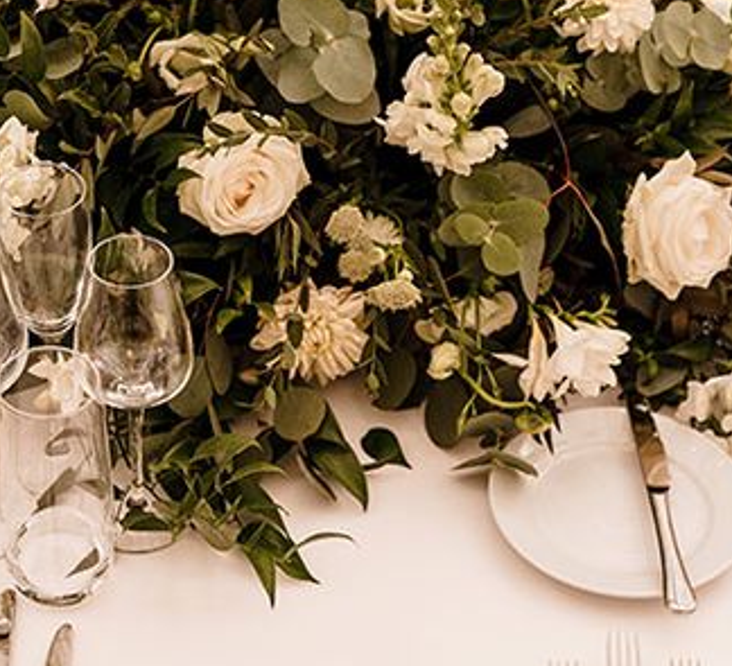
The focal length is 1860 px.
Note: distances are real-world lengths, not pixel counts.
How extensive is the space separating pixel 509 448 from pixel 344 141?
0.28m

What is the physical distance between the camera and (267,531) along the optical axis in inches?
56.1

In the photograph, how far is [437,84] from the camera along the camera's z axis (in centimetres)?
141

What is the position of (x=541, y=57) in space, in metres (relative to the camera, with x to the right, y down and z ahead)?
(0.14, -0.22, 1.50)

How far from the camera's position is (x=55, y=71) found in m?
1.48

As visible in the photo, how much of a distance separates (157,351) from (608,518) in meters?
0.40

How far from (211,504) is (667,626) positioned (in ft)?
1.18

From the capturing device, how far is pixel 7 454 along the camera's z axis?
1.34 m

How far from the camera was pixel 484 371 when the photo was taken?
1498mm

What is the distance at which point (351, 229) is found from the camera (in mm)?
1460

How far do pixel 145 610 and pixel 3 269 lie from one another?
0.92ft

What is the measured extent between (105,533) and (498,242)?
375 millimetres

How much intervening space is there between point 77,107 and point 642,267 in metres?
0.47

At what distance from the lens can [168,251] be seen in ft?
4.32

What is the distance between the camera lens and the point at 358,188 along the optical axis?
150 cm

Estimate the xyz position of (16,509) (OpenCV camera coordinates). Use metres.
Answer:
(-0.26, 0.13, 1.40)

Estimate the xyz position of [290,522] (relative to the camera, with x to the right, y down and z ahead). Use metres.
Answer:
(-0.06, 0.15, 1.48)

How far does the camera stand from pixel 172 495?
146 cm
